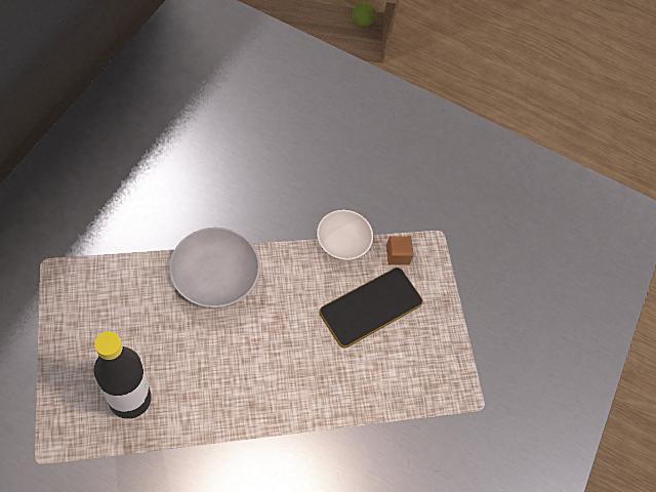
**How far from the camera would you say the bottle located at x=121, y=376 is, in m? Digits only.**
1.0

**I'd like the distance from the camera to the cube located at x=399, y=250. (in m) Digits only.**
1.2

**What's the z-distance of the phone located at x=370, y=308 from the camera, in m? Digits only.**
1.2

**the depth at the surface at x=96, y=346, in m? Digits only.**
0.9

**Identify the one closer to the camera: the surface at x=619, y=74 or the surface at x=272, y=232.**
surface at x=272, y=232

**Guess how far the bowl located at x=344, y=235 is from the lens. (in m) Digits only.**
1.3

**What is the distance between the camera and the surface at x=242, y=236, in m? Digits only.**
1.2

